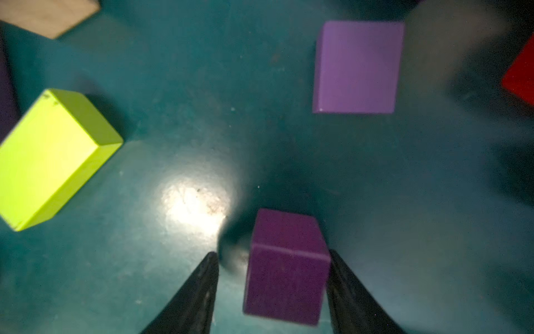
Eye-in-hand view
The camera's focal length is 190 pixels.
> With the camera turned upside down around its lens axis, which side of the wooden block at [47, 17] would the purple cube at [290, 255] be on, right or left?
left
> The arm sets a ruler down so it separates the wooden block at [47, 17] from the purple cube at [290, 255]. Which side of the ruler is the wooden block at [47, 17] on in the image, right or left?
left
